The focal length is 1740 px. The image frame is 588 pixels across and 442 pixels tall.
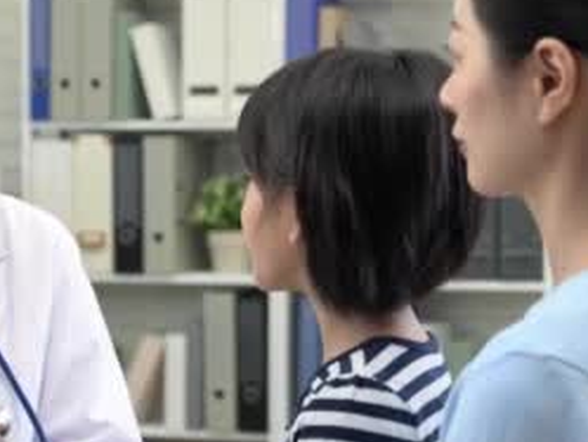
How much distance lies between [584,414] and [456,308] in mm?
3652

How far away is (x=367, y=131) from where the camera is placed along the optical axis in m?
1.46

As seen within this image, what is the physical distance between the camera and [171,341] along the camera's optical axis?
444 cm

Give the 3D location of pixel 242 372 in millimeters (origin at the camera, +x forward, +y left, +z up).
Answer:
(4402, 132, -383)

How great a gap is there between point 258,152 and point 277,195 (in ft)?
0.16

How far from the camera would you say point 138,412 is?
4.53 meters

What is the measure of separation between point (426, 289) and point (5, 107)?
11.7ft

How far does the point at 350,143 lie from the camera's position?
57.7 inches

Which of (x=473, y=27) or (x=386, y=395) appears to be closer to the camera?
(x=473, y=27)

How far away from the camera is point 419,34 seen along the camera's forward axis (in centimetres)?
462

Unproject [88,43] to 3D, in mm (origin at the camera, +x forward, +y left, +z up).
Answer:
(4448, 528, 455)

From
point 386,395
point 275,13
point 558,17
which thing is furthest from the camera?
point 275,13

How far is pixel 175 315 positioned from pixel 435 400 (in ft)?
11.4

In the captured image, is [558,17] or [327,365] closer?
[558,17]

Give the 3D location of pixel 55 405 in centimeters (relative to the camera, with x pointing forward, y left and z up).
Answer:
(201, 28, -21)

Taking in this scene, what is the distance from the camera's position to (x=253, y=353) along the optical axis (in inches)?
173

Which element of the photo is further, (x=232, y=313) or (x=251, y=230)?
(x=232, y=313)

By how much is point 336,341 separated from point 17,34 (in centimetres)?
356

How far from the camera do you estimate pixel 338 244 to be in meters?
1.46

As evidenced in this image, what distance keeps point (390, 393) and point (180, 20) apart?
11.6 feet

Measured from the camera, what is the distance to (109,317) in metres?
4.85

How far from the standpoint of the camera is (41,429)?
1955mm

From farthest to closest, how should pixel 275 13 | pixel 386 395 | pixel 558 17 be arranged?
pixel 275 13 > pixel 386 395 > pixel 558 17
